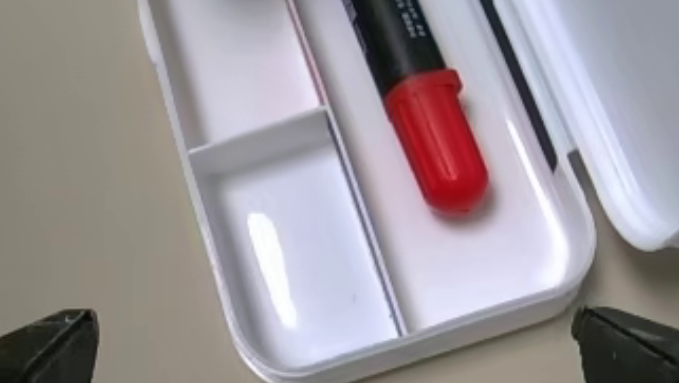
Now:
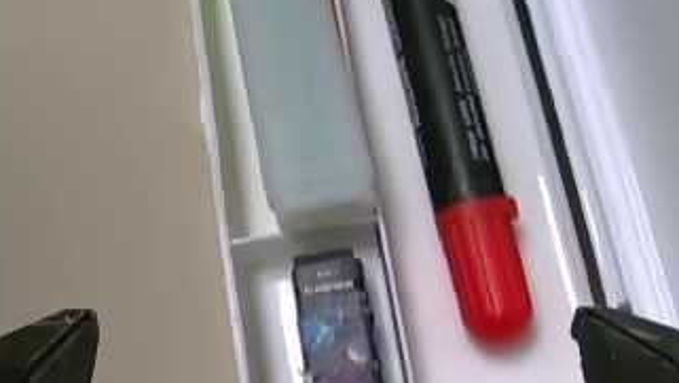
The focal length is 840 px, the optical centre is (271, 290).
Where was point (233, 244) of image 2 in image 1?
[192, 153]
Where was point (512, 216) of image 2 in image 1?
[457, 89]
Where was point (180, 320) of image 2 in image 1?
[152, 237]
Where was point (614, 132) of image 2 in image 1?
out of view
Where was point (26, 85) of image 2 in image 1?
out of view
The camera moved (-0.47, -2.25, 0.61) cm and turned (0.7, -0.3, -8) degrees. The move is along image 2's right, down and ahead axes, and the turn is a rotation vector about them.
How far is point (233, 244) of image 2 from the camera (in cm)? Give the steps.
Same point in image 1: (192, 153)
Lens distortion: small
Corrected for the turn = (192, 153) rotated by (-0.7, 0.3, 8) degrees = (216, 154)
Parallax in y = 154 − 244 = -90 px
Pixels from centre = 154 − 290 = -136 px
Depth = (focal length × move down − pixels from centre × move ahead) ÷ parallax = (840 × (-2.25) − (-136) × 0.61) ÷ (-90) = (-1890 − (-82.96)) ÷ (-90) = -1807.04 ÷ (-90) = 20.1 cm
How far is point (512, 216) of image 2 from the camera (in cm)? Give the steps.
Same point in image 1: (457, 89)
Lens distortion: small
Corrected for the turn = (457, 89) rotated by (-0.7, 0.3, 8) degrees = (487, 128)
Parallax in y = 128 − 216 = -88 px
Pixels from centre = 128 − 290 = -162 px
Depth = (focal length × move down − pixels from centre × move ahead) ÷ parallax = (840 × (-2.25) − (-162) × 0.61) ÷ (-88) = (-1890 − (-98.82)) ÷ (-88) = -1791.18 ÷ (-88) = 20.4 cm
